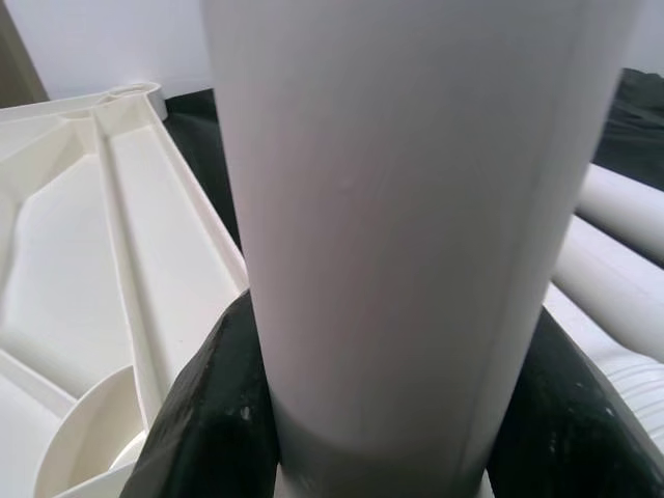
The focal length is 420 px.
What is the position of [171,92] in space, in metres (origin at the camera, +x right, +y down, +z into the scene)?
(-0.202, -0.190, 0.530)

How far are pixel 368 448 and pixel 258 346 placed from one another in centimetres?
2.1

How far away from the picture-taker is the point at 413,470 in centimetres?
5.9

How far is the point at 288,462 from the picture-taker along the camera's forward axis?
65mm

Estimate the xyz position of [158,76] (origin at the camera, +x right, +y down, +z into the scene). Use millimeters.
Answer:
(-215, -207, 520)

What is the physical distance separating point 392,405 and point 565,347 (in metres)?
0.029

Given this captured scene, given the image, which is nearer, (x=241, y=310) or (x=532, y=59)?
(x=532, y=59)

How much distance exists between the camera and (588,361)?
0.062 meters

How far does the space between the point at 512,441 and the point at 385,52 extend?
55 millimetres

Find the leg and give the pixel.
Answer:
(414,209)

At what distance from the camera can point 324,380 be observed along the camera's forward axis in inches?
2.13

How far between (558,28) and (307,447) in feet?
0.197

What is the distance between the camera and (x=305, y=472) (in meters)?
0.064

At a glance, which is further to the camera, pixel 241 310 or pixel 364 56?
pixel 241 310

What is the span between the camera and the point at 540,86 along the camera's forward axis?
4.3cm

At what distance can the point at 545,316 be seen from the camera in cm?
6.7

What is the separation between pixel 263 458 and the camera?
59 millimetres

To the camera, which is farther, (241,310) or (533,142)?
(241,310)
